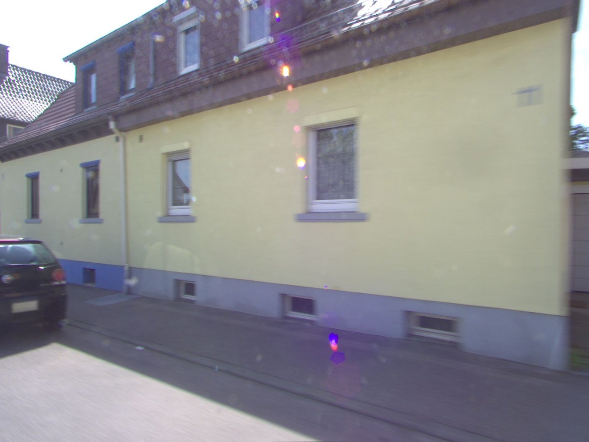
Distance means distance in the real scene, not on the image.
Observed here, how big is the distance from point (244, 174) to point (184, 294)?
2.87 meters

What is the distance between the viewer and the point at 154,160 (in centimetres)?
768

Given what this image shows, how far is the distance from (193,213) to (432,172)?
174 inches

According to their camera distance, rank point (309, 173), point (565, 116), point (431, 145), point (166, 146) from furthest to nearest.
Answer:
point (166, 146) > point (309, 173) > point (431, 145) > point (565, 116)

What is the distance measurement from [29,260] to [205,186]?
111 inches

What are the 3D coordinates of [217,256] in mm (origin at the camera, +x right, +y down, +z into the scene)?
(-1374, 618, 6551)

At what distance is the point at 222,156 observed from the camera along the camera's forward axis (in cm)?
644

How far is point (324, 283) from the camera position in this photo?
5169 millimetres

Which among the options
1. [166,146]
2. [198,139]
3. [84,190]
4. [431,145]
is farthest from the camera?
[84,190]

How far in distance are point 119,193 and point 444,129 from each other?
284 inches

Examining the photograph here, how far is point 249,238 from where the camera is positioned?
6.09m

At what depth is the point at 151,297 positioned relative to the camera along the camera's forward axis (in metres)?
7.66

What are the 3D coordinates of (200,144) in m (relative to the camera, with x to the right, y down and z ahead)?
(-1.73, -1.36, 6.83)

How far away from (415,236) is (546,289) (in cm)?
146

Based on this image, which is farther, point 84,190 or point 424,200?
point 84,190

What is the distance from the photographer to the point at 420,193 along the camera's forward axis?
4389mm

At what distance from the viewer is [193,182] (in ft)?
22.7

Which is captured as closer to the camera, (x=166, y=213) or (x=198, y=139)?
(x=198, y=139)

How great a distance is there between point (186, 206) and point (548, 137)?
601 centimetres

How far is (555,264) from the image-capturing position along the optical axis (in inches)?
139

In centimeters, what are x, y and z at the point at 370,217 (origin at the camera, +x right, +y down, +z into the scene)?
(102, -4, 476)

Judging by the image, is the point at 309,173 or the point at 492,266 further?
the point at 309,173

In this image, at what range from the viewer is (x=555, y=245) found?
3555 mm
